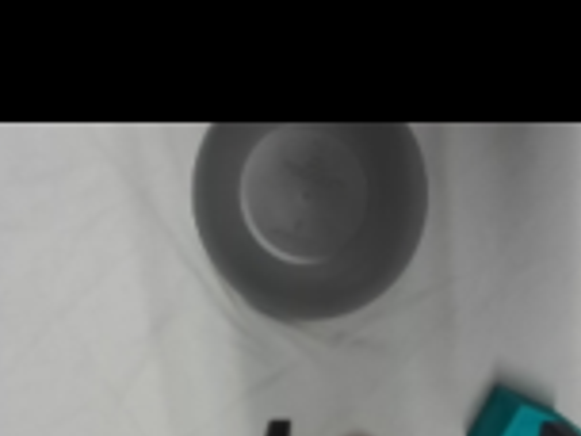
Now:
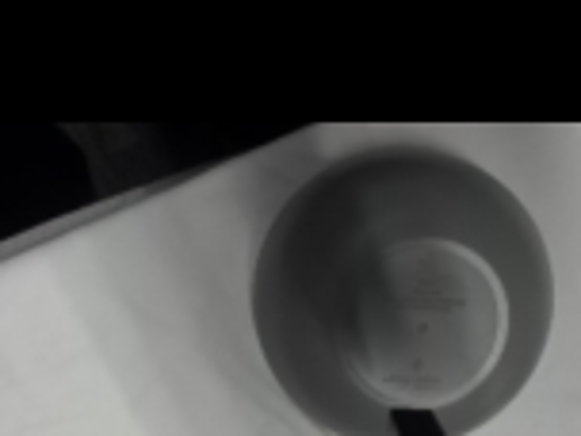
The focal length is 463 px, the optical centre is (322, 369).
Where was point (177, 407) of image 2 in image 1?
[111, 242]
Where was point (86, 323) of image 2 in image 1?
[55, 148]
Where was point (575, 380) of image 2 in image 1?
[441, 308]
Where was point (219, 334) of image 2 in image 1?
[161, 188]
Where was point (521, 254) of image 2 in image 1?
[404, 172]
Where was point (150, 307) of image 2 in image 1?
[111, 150]
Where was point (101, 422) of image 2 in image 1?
[45, 238]
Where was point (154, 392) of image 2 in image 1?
[96, 223]
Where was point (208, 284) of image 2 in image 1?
[161, 144]
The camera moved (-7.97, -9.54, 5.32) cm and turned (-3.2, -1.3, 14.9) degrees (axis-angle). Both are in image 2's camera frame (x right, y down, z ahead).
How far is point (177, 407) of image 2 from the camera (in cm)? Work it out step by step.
Match in image 1: (111, 242)
Lens distortion: small
Without the rotation = (111, 242) rotated by (3.2, 1.3, -14.9) degrees = (92, 273)
Disparity in y = 273 - 407 = -134 px
Pixels from centre = 273 - 369 = -96 px
Depth = (focal length * move down - pixels from centre * move ahead) / disparity = (463 * (-9.54) - (-96) * 5.32) / (-134) = (-4417.02 - (-510.72)) / (-134) = -3906.3 / (-134) = 29.2 cm
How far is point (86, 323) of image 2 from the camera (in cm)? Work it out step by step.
Match in image 1: (55, 148)
Lens distortion: small
Without the rotation = (55, 148) rotated by (3.2, 1.3, -14.9) degrees = (11, 196)
Disparity in y = 196 - 323 = -127 px
Pixels from centre = 196 - 369 = -173 px
Depth = (focal length * move down - pixels from centre * move ahead) / disparity = (463 * (-9.54) - (-173) * 5.32) / (-127) = (-4417.02 - (-920.36)) / (-127) = -3496.66 / (-127) = 27.5 cm
